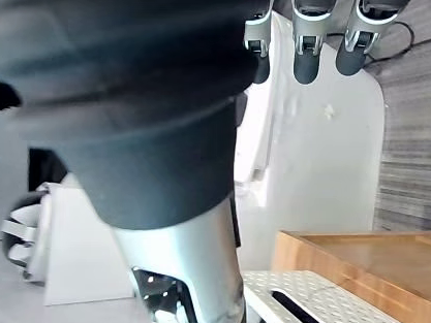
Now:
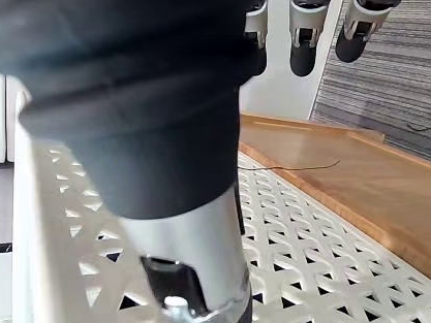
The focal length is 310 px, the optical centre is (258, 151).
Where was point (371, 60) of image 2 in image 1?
[420, 171]
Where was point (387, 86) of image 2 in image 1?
out of view
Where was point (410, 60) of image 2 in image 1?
out of view
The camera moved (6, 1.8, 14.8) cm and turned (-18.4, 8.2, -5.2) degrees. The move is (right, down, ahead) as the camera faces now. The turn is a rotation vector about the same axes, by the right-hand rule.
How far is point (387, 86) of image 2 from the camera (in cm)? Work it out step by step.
Match in image 1: out of view, so can't triangulate
Depth ≈ 65.5 cm
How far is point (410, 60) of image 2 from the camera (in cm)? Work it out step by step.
Match in image 1: out of view, so can't triangulate
Depth ≈ 61.5 cm
